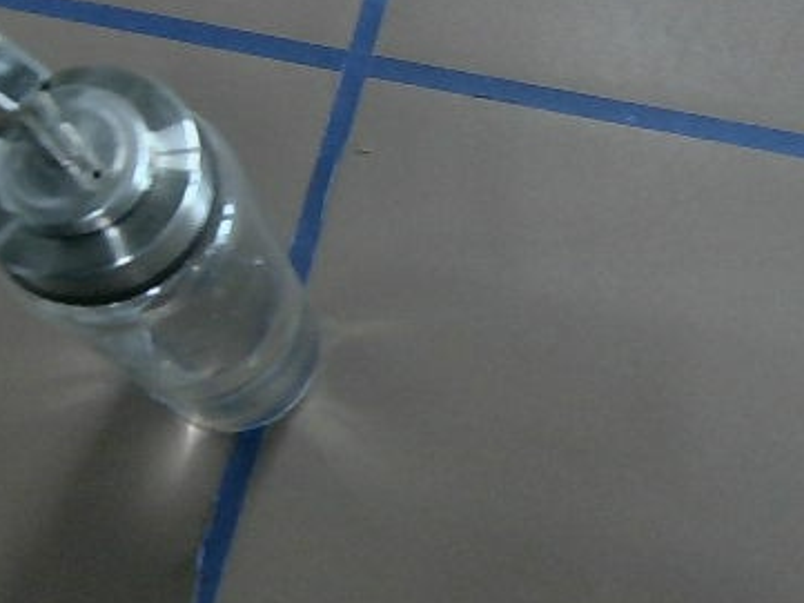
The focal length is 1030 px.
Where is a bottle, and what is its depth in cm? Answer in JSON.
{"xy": [110, 201], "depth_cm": 22.2}
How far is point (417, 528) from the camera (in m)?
0.361
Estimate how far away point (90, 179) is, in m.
0.220
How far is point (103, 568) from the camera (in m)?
0.354
